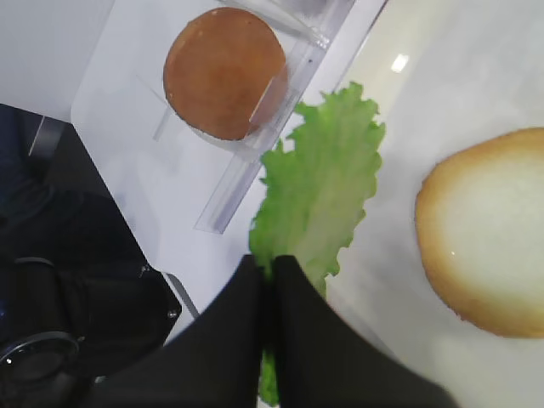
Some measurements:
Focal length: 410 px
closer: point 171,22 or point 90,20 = point 171,22
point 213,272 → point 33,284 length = 0.15 m
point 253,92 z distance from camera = 0.32 m
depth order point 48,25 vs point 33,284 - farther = point 48,25
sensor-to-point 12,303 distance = 0.33 m
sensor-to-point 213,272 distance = 0.37 m
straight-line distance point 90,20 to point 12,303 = 0.46 m
